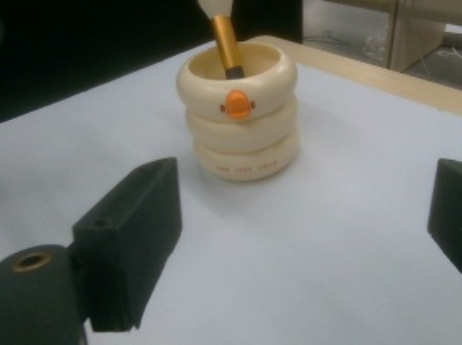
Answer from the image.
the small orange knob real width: 0.021 meters
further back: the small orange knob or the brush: the brush
